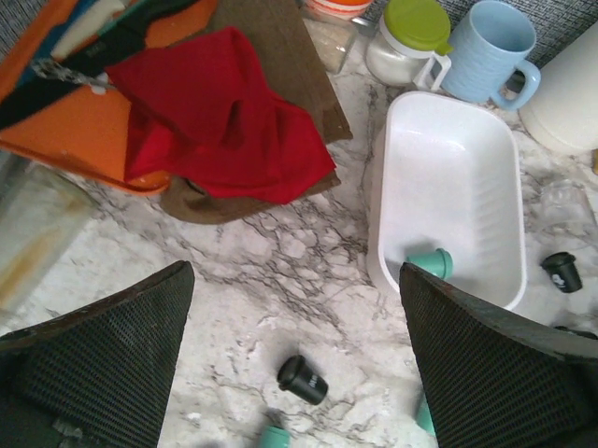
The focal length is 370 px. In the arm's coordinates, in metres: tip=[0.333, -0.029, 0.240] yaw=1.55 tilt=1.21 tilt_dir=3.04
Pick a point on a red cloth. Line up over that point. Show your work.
Red cloth: pixel (225, 116)
Where the gripper would land: (243, 316)
Gap right in the image ≈ -0.030 m
Gap up in the image ≈ 0.133 m
Image right, in the arm's axes = (cos(yaw), sin(yaw)) = (cos(1.55), sin(1.55)) = (0.021, 1.000)
Image up, in the arm's axes = (-sin(yaw), cos(yaw)) = (-1.000, 0.021)
Move = gap right * image right + gap up * image up = -0.030 * (0.021, 1.000) + 0.133 * (-1.000, 0.021) = (-0.134, -0.027) m
New position = tip + move = (0.333, -0.029) + (-0.134, -0.027) = (0.199, -0.056) m
Length of the move = sqrt((-0.134)^2 + (-0.027)^2) = 0.137 m
Lined up before moving (within 0.02 m)? 0.137 >= 0.02, so no
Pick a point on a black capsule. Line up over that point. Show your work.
Black capsule: pixel (301, 379)
Where the gripper would land: (243, 316)
Gap right in the image ≈ 0.053 m
Gap up in the image ≈ -0.058 m
Image right, in the arm's axes = (cos(yaw), sin(yaw)) = (cos(1.55), sin(1.55)) = (0.021, 1.000)
Image up, in the arm's axes = (-sin(yaw), cos(yaw)) = (-1.000, 0.021)
Move = gap right * image right + gap up * image up = 0.053 * (0.021, 1.000) + (-0.058) * (-1.000, 0.021) = (0.059, 0.052) m
New position = tip + move = (0.333, -0.029) + (0.059, 0.052) = (0.392, 0.023) m
Length of the move = sqrt(0.059^2 + 0.052^2) = 0.079 m
Lined up before moving (within 0.02 m)? 0.079 >= 0.02, so no
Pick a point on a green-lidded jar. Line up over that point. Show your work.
Green-lidded jar: pixel (411, 38)
Where the gripper would land: (243, 316)
Gap right in the image ≈ 0.174 m
Gap up in the image ≈ 0.313 m
Image right, in the arm's axes = (cos(yaw), sin(yaw)) = (cos(1.55), sin(1.55)) = (0.021, 1.000)
Image up, in the arm's axes = (-sin(yaw), cos(yaw)) = (-1.000, 0.021)
Move = gap right * image right + gap up * image up = 0.174 * (0.021, 1.000) + 0.313 * (-1.000, 0.021) = (-0.309, 0.181) m
New position = tip + move = (0.333, -0.029) + (-0.309, 0.181) = (0.024, 0.152) m
Length of the move = sqrt((-0.309)^2 + 0.181^2) = 0.358 m
Lined up before moving (within 0.02 m)? 0.358 >= 0.02, so no
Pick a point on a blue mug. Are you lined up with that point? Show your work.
Blue mug: pixel (486, 51)
Where the gripper would land: (243, 316)
Gap right in the image ≈ 0.269 m
Gap up in the image ≈ 0.308 m
Image right, in the arm's axes = (cos(yaw), sin(yaw)) = (cos(1.55), sin(1.55)) = (0.021, 1.000)
Image up, in the arm's axes = (-sin(yaw), cos(yaw)) = (-1.000, 0.021)
Move = gap right * image right + gap up * image up = 0.269 * (0.021, 1.000) + 0.308 * (-1.000, 0.021) = (-0.302, 0.275) m
New position = tip + move = (0.333, -0.029) + (-0.302, 0.275) = (0.031, 0.246) m
Length of the move = sqrt((-0.302)^2 + 0.275^2) = 0.408 m
Lined up (within 0.02 m)? 0.408 >= 0.02, so no
